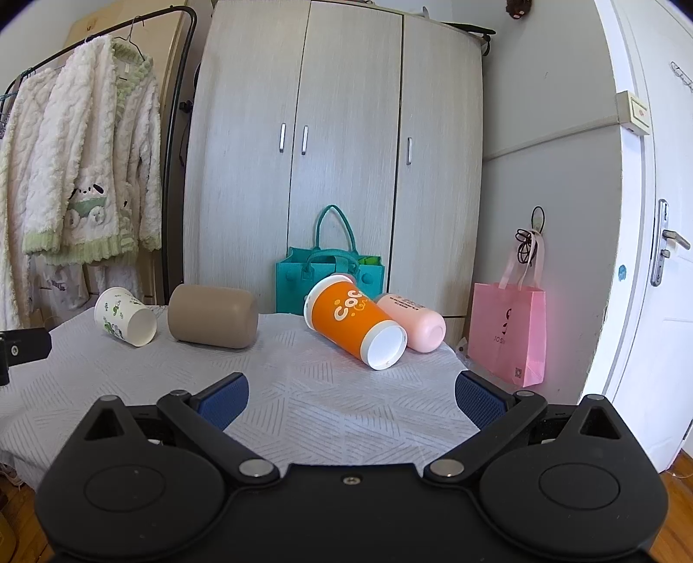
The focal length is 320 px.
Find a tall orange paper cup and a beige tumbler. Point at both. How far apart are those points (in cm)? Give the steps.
Tall orange paper cup: at (335, 309), depth ≈ 39.8 cm
Beige tumbler: at (203, 315), depth ≈ 35.6 cm
Offset in the image plane ≈ 15.7 cm
Depth offset = 39.8 − 35.6 = 4.2 cm
Straight-line distance = √(offset in the image plane² + depth offset²) = √(15.7² + 4.2²) = 16.3 cm
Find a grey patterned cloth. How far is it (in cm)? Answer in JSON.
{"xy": [318, 407], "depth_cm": 28.1}
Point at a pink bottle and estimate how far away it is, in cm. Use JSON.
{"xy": [424, 327], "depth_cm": 40.8}
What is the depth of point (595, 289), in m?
0.58
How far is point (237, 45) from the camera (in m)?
0.78
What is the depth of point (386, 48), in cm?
88.1
